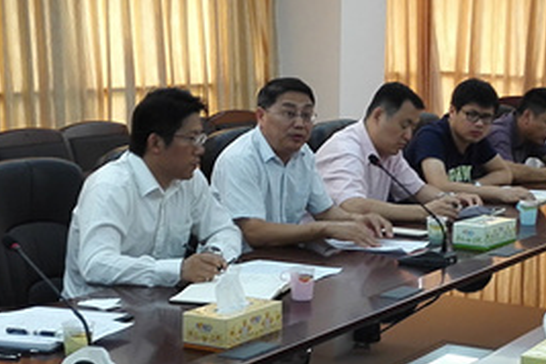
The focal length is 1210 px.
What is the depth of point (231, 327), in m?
2.687
